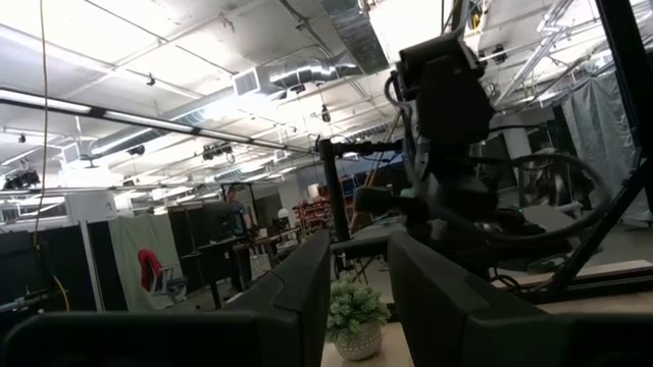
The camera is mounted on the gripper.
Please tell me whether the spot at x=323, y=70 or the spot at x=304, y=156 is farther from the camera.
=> The spot at x=304, y=156.
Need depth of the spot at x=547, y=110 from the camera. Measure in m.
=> ~4.8m.
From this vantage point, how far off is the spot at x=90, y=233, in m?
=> ~3.5m.
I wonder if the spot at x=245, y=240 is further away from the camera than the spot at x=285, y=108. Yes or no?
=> No.
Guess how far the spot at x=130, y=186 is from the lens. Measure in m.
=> ~4.9m.
